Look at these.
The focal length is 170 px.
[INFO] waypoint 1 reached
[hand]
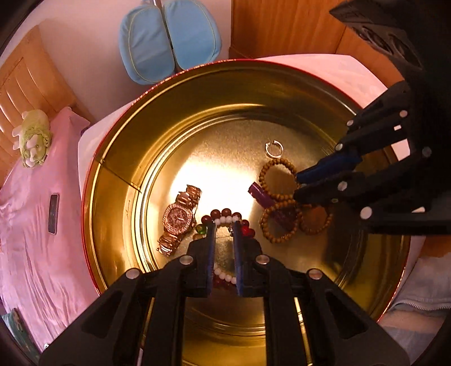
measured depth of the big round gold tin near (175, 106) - 6.3 in
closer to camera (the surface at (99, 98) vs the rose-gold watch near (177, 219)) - the rose-gold watch near (177, 219)
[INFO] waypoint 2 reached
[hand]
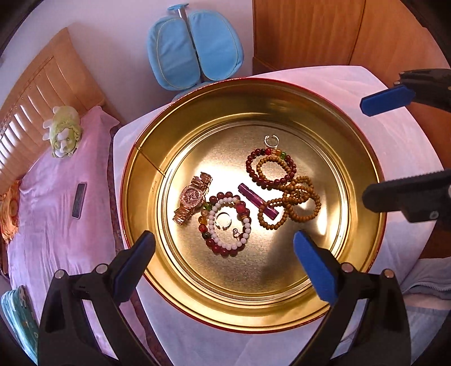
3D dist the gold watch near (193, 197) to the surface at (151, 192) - 2.3 in
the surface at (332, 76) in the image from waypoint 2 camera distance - 12.2 in
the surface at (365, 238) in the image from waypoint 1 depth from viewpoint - 5.5 in
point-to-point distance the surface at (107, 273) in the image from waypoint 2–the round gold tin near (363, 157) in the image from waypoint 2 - 9.6 in
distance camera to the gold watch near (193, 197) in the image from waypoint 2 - 8.3 in
